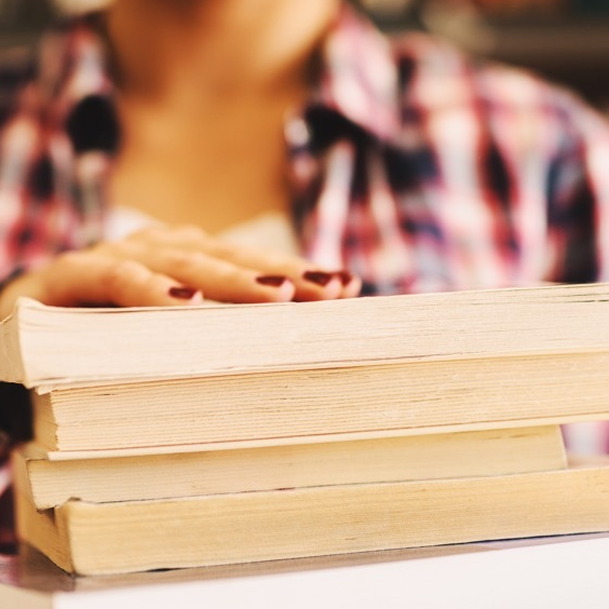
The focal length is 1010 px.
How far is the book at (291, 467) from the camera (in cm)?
35.5
